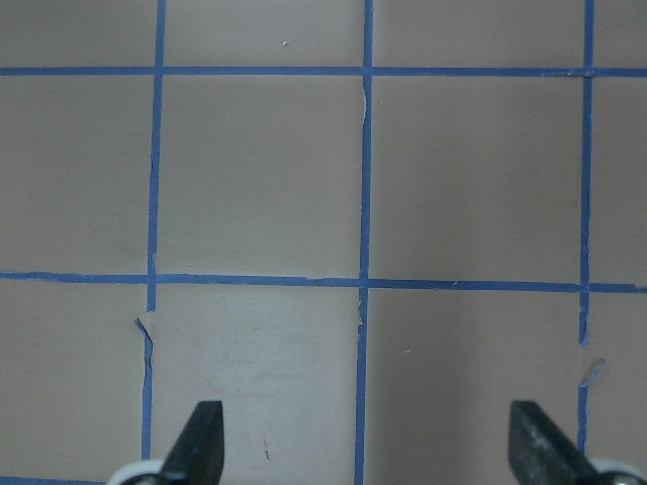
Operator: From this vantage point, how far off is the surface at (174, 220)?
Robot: Around 20.9in.
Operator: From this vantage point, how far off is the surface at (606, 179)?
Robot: Around 20.1in.
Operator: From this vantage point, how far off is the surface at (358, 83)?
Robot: Around 20.7in.
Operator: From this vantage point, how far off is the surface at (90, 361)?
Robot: Around 21.0in.
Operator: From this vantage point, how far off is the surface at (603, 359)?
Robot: Around 20.0in.
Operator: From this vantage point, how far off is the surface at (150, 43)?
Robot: Around 21.1in.
